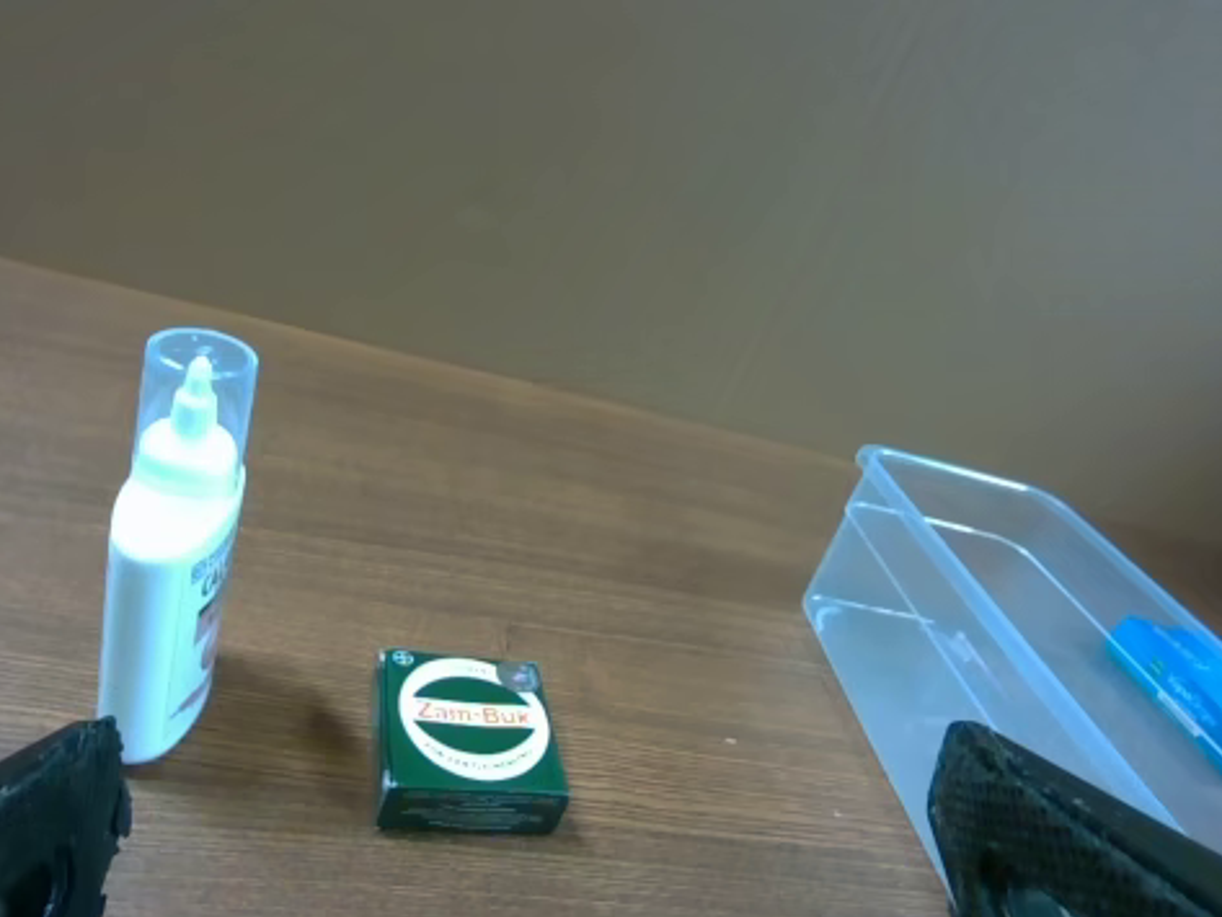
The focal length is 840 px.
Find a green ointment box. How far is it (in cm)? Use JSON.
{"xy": [471, 776], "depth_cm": 27.9}
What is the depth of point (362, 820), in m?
0.280
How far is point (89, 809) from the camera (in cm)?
8.8
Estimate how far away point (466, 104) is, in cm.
53.7
